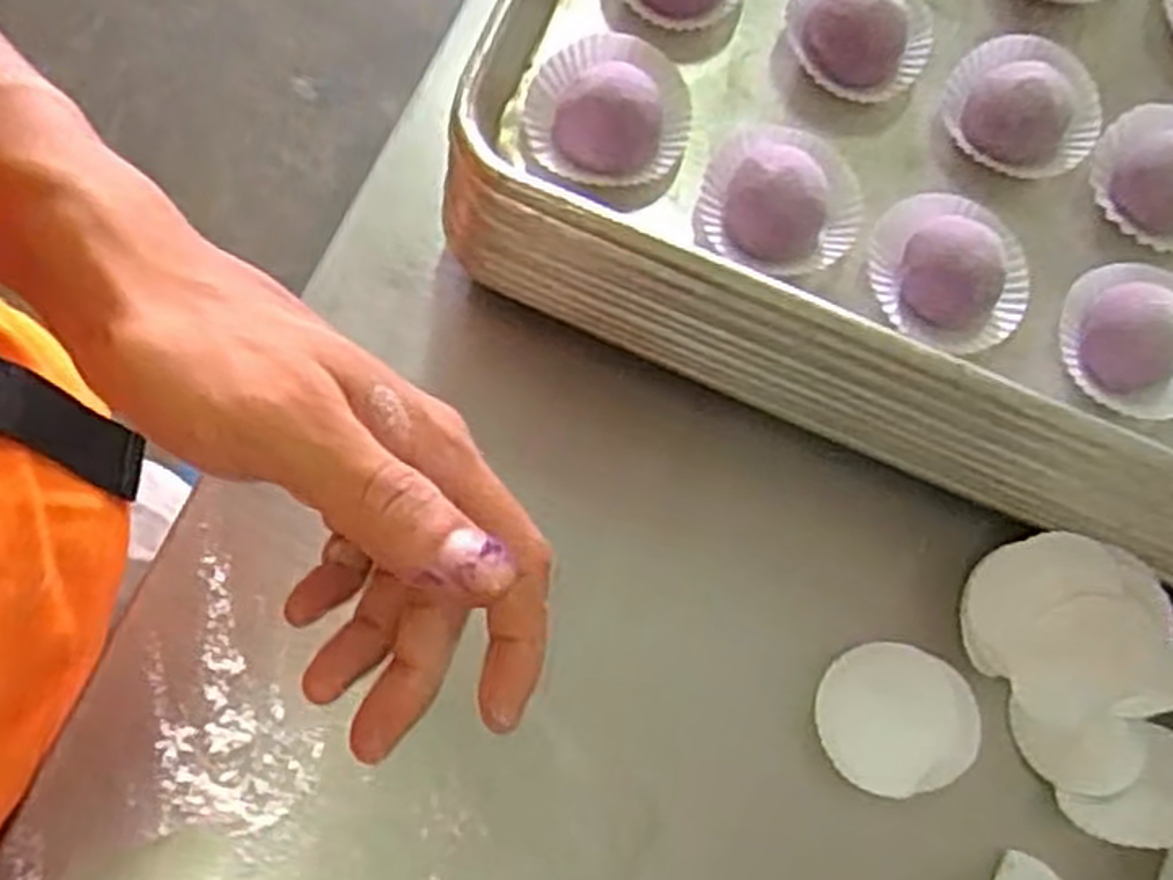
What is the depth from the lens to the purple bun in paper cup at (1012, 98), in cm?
41.3
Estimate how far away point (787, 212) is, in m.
0.384
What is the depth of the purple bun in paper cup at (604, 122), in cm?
40.0
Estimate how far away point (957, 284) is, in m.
0.383
